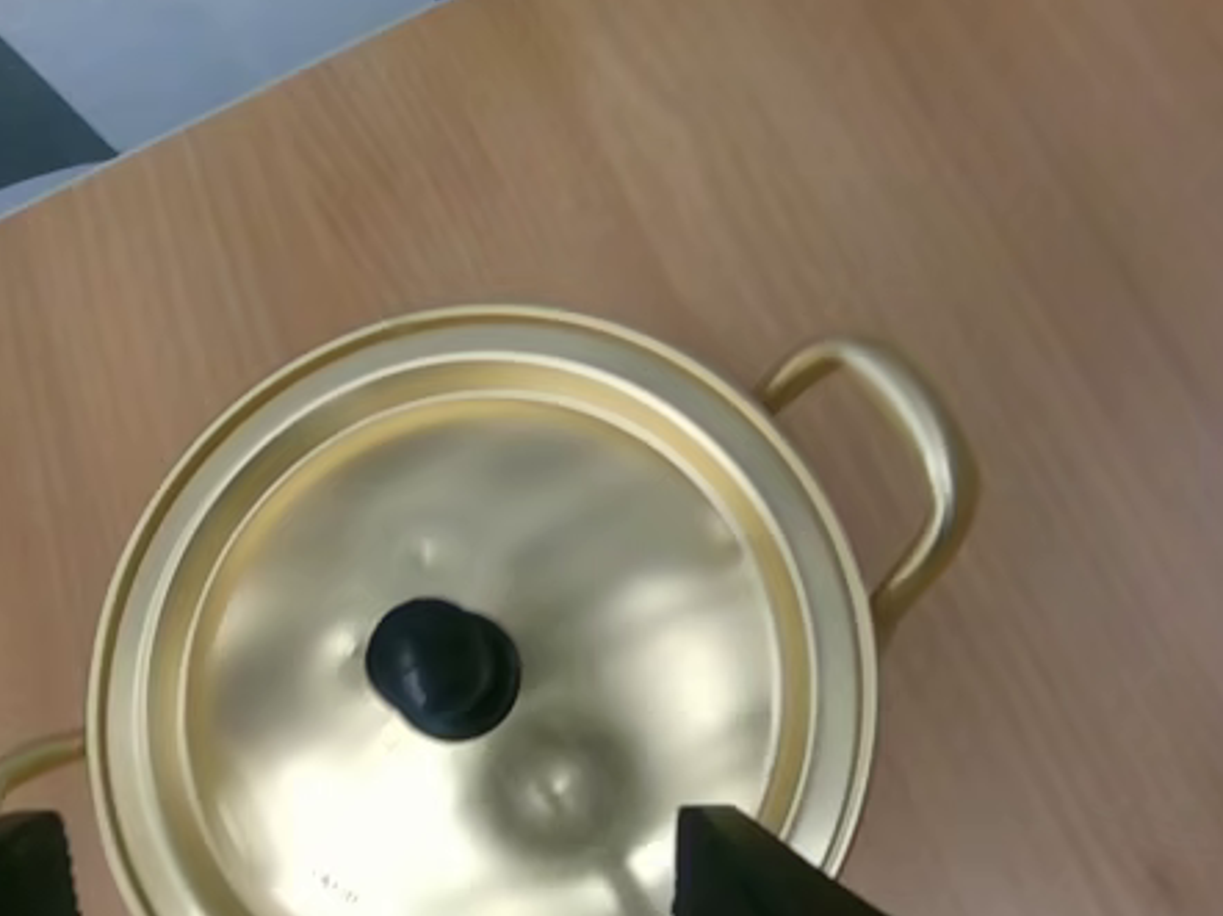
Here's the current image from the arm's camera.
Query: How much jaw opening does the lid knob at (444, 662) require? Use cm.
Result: 3.0
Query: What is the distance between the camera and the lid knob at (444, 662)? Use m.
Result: 0.205
